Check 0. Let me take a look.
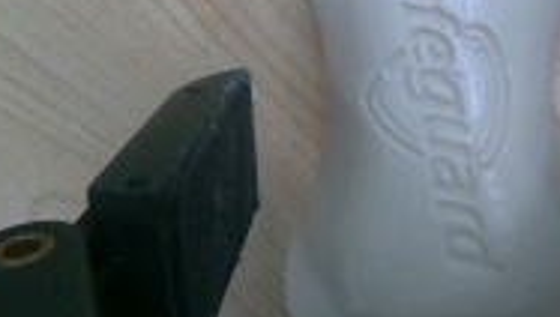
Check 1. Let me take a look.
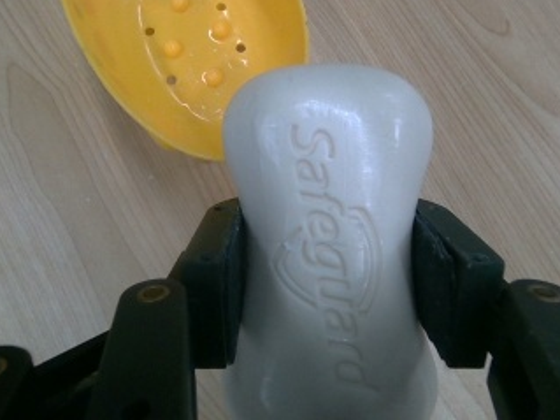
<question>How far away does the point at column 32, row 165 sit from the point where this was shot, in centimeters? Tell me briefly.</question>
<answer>17.7 cm from the camera.</answer>
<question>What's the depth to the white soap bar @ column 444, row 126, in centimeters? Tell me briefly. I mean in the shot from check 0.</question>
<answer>Somewhere near 9.9 cm.</answer>
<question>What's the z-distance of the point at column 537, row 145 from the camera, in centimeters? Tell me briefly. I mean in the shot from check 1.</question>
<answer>It's 18.0 cm away.</answer>
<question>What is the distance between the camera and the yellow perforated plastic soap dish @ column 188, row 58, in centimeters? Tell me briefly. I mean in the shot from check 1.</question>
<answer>Maybe 15.9 cm.</answer>
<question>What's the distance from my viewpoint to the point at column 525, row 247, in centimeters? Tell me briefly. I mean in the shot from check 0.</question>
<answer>9.9 cm or so.</answer>
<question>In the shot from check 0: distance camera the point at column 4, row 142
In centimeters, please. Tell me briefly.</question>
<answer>Looks like 14.4 cm.</answer>
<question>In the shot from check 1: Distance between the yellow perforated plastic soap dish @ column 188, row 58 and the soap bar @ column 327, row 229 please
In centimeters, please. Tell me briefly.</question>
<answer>It comes to 11.4 cm.</answer>
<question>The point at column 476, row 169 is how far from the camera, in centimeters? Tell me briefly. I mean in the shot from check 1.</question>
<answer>It's about 17.8 cm away.</answer>
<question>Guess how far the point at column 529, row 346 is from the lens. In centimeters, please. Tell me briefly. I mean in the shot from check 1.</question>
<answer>Somewhere near 5.7 cm.</answer>
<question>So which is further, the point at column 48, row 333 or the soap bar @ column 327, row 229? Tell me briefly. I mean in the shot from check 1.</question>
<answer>I'd go with the point at column 48, row 333.</answer>
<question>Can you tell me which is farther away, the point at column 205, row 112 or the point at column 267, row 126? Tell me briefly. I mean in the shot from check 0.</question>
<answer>It would be the point at column 267, row 126.</answer>
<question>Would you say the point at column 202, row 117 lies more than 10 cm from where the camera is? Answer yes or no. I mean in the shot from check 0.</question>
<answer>No.</answer>
